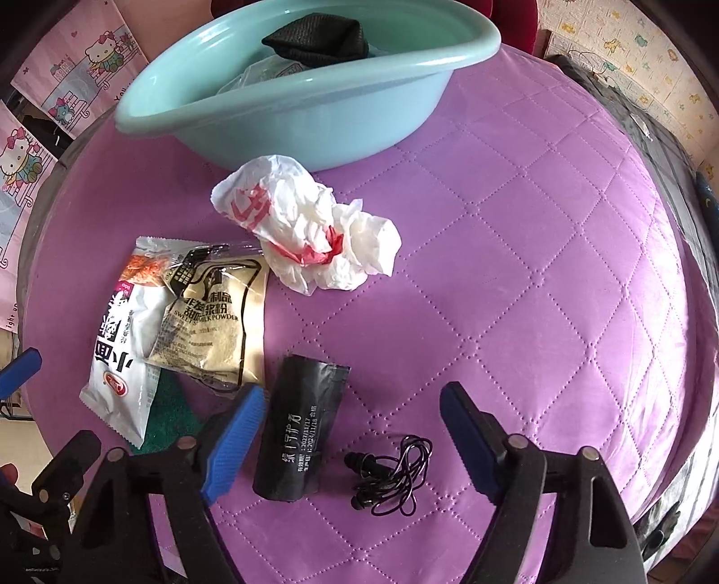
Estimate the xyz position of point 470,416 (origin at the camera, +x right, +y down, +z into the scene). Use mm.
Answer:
(39, 35, 83)

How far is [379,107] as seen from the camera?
108mm

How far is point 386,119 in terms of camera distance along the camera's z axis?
12.2 cm

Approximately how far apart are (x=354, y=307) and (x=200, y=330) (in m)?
0.083

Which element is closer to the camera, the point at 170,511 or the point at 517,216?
the point at 170,511

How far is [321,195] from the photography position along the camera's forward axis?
111 mm

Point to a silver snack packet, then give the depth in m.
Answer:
(121, 354), 0.119 m

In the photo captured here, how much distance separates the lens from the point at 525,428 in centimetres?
11.8

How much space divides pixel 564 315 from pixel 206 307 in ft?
0.662

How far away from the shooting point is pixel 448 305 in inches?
5.50

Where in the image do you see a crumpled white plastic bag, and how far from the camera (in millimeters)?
(310,229), 113 millimeters

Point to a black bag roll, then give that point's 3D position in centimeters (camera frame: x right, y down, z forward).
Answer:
[301,431], at (-2.4, 5.4, 11.4)

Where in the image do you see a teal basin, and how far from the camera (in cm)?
(279, 121), 9.9 cm

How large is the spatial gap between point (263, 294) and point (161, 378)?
89mm

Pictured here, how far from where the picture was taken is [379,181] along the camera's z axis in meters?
0.164

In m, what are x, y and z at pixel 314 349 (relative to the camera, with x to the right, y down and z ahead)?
(-0.021, 0.020, 0.144)

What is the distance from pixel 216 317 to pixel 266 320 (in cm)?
3.1

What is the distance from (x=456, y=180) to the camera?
0.518 ft

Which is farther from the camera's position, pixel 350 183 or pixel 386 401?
pixel 350 183

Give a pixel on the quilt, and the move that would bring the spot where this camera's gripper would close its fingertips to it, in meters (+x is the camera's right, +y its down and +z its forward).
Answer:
[539,269], offset (0.109, -0.062, 0.008)

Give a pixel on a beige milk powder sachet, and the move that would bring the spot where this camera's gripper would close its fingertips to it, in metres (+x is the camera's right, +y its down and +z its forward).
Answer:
[215, 327], offset (-0.072, -0.028, -0.001)

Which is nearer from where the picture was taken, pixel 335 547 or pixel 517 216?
pixel 335 547

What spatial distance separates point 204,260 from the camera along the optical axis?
149 mm
